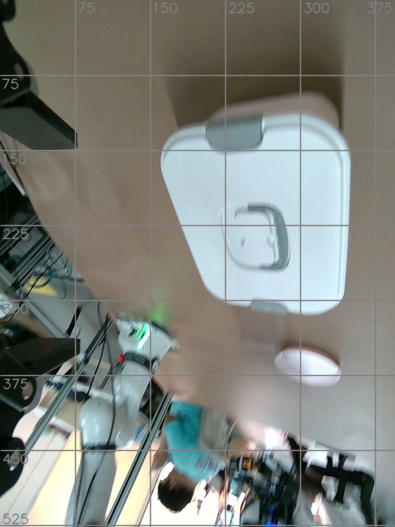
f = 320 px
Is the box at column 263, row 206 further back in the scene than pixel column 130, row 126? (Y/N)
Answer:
N
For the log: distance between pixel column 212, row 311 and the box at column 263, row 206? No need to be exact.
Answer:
548 millimeters
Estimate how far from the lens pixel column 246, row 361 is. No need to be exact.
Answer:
1058 millimeters
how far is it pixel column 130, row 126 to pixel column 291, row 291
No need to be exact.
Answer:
405 millimeters
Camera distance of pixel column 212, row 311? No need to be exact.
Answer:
916 millimeters
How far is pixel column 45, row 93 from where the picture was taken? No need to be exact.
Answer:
595 millimeters
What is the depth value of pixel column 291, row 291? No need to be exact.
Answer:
504 millimeters
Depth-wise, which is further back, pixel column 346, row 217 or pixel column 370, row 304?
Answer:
pixel column 370, row 304
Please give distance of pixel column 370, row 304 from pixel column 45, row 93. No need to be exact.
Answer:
771 millimeters
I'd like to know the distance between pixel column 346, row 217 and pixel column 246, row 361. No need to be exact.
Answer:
773 millimeters
